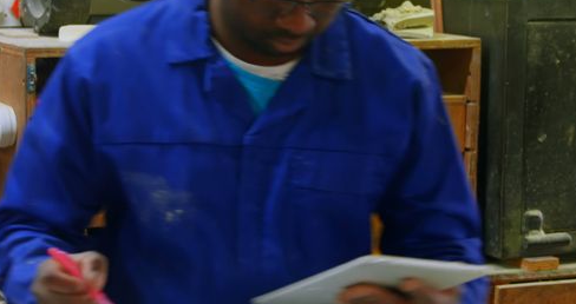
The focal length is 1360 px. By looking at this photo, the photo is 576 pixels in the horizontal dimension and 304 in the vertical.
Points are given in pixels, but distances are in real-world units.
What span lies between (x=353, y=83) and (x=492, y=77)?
4.19ft

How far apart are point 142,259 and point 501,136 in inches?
54.3

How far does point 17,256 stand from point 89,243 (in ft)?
0.48

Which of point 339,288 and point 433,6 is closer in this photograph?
point 339,288

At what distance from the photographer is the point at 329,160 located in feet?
5.32

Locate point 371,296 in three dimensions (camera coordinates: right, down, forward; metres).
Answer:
(0.09, 0.16, 1.46)

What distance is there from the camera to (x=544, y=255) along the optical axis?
9.61 ft

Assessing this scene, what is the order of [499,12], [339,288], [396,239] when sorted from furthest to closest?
[499,12], [396,239], [339,288]

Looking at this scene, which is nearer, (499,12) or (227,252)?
(227,252)

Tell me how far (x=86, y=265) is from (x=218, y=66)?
293 mm

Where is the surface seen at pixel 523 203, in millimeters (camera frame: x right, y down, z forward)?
(499, 109, 2881)

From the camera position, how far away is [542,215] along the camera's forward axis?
290 cm

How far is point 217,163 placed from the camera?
1602mm

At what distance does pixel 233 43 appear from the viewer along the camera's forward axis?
1.64 metres

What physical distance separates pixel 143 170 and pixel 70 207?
101 mm

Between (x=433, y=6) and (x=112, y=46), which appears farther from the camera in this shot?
(x=433, y=6)

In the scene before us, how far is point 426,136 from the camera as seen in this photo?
1.67m

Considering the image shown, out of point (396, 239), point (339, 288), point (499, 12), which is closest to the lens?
point (339, 288)

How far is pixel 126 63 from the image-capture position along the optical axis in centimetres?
164

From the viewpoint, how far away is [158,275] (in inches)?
64.1

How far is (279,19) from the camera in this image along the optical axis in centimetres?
155

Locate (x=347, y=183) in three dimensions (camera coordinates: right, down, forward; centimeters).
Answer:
(7, 4, 163)

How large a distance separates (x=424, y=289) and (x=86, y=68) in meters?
0.48
